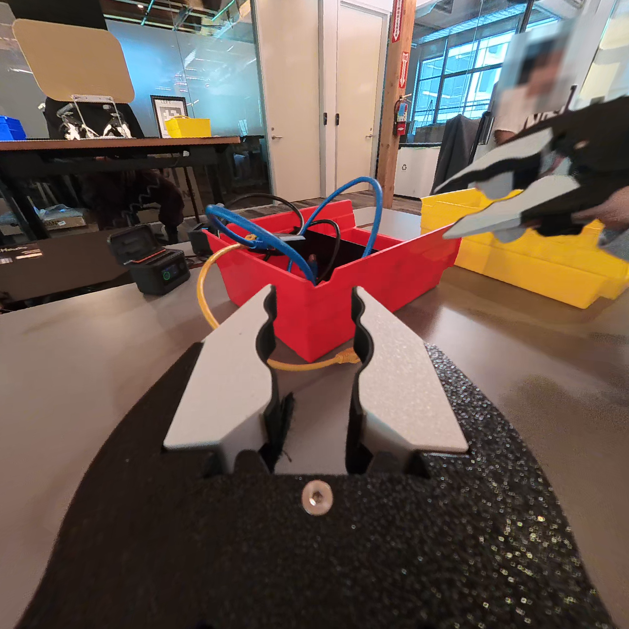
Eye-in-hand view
Query: Please compute the straight-line distance between point x=594, y=537 and point x=151, y=284. Answer in m. Just the number.
Result: 0.50
Query: Less than 10m from the camera: is that where point x=438, y=126 is?
Result: Yes.
Query: Straight-line distance, point x=438, y=126 to point x=371, y=82 in m? Just the number.
Result: 1.30
Query: Tell me the distance from the viewpoint to point x=594, y=537. Answer in m. Just the number.
Result: 0.15
Query: Distance of point x=151, y=284 from the lens in m? Just the number.
Result: 0.40
Query: What depth does the camera see point x=274, y=212 at in m? Just the number.
Result: 3.80
Query: I want to know how far point x=509, y=4 is from the camera. Answer in m. Just the number.
Result: 3.52
